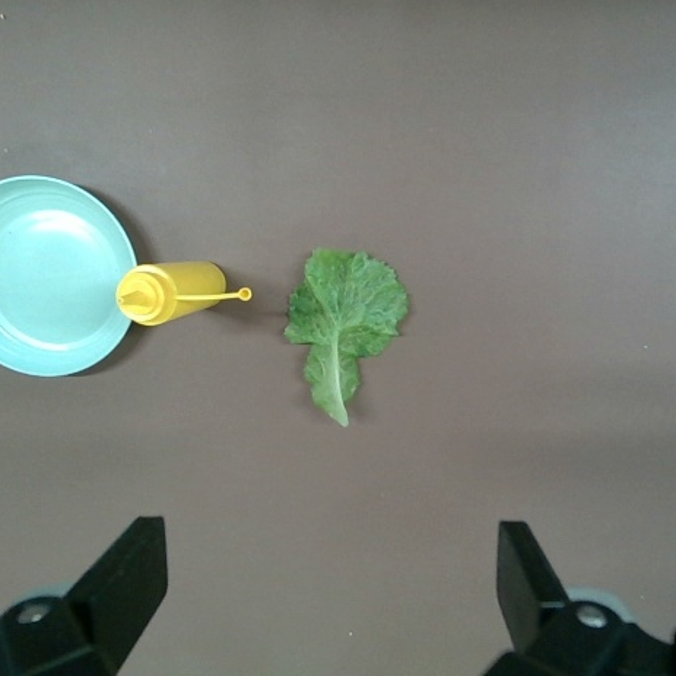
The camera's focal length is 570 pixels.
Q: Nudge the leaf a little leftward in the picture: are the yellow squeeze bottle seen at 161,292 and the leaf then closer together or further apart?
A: closer together
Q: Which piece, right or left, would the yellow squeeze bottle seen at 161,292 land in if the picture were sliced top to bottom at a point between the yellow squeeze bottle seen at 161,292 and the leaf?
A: left
